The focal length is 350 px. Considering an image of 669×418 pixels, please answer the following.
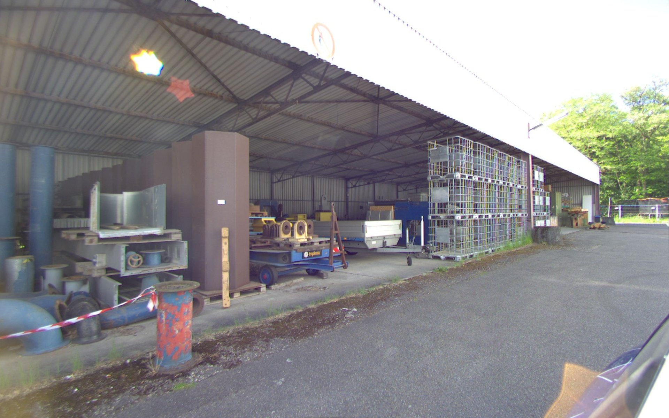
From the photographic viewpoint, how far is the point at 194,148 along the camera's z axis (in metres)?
5.80

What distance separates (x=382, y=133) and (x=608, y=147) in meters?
49.4

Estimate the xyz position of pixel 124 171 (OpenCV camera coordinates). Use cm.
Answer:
(-496, -79, 837)

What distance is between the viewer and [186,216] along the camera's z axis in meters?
6.34

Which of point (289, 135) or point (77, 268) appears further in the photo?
point (289, 135)

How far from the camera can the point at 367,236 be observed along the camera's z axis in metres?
9.06

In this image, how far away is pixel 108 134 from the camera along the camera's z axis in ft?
44.2

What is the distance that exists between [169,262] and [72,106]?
8.79 meters

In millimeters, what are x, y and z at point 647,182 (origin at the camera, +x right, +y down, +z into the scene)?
(44395, -3079, 48323)

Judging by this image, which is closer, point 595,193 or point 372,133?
point 372,133

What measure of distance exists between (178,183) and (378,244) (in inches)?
211

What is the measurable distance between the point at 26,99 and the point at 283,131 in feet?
28.1

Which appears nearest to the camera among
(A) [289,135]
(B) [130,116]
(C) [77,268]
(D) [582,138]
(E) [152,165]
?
(C) [77,268]

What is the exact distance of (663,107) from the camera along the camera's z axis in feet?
147

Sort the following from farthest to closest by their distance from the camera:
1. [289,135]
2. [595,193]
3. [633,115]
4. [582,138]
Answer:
[633,115] > [582,138] > [595,193] > [289,135]

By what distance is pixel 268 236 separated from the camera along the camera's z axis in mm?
7758

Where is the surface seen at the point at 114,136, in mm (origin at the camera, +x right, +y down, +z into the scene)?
(-8480, -2600, 13606)

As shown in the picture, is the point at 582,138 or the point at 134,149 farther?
the point at 582,138

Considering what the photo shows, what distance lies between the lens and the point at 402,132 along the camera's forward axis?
625 inches

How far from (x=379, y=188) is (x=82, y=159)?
22.3m

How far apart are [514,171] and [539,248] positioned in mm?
3157

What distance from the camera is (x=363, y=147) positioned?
19.3 m

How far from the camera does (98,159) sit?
15683mm
